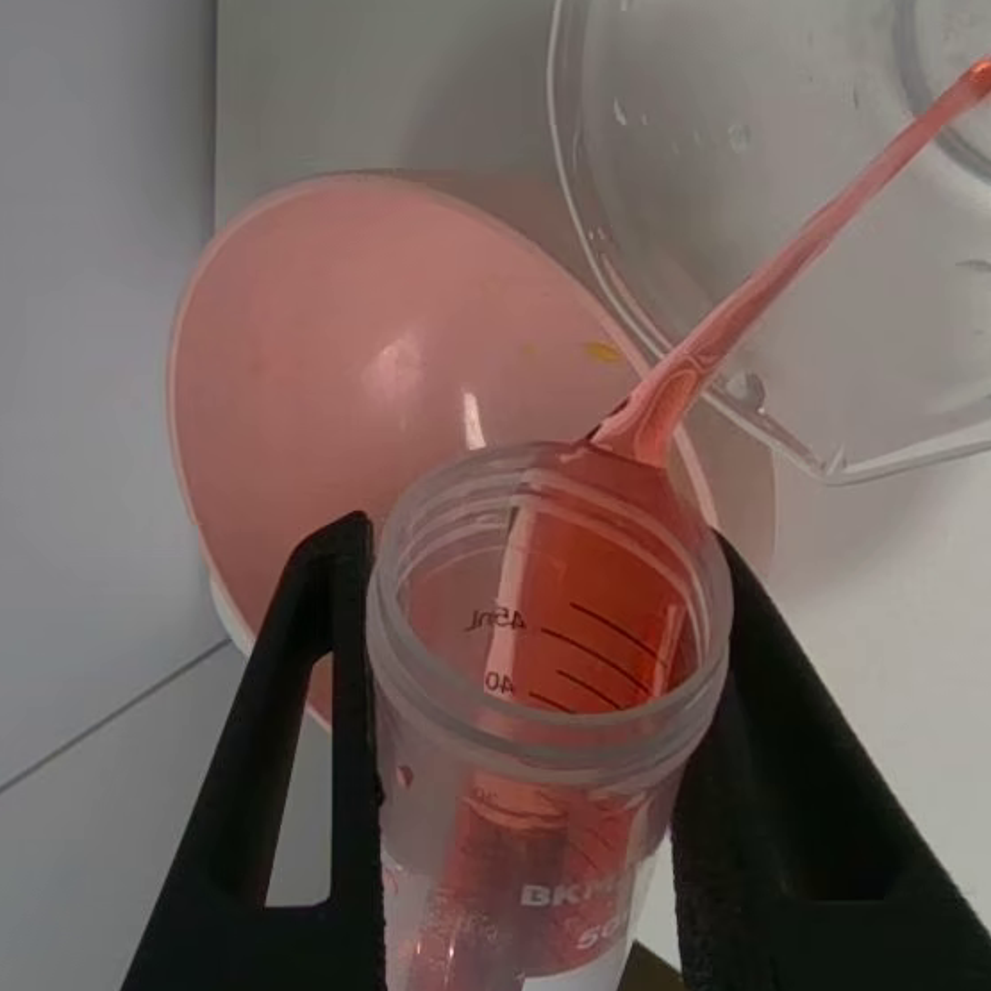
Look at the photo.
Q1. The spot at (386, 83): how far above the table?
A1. Its height is 0.0 cm.

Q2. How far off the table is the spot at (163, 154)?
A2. Its height is 2.0 cm.

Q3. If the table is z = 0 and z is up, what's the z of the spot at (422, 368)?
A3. It's 3.3 cm up.

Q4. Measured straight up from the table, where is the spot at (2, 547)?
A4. It's 8.8 cm up.

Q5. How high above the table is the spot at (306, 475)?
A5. It's 4.8 cm up.

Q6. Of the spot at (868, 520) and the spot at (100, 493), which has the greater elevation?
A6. It's the spot at (100, 493).

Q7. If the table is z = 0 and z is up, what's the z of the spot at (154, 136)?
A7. Its height is 2.3 cm.

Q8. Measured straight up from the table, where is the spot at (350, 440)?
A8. It's 3.8 cm up.

